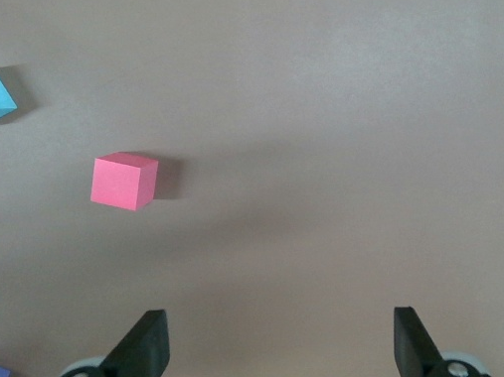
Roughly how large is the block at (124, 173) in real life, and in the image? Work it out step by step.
Real span ≈ 7.4 cm
Opposite edges: (120, 207), (127, 154)
Apparent span = √((127 - 120)² + (207 - 154)²) = 53 px
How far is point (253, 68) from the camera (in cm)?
52.6
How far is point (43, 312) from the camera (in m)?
0.59
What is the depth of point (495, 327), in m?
0.59
